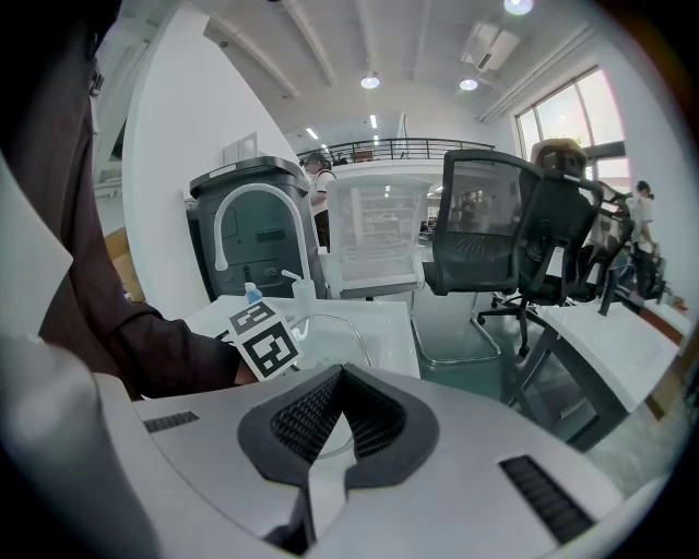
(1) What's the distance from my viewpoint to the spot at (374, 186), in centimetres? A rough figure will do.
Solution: 59cm
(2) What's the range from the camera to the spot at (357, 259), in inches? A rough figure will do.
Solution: 31in
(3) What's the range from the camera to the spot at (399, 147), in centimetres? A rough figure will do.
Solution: 431cm
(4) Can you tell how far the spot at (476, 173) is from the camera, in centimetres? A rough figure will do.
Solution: 45cm
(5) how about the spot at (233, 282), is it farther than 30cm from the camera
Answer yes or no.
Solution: yes
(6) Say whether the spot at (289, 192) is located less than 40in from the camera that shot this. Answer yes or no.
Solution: yes
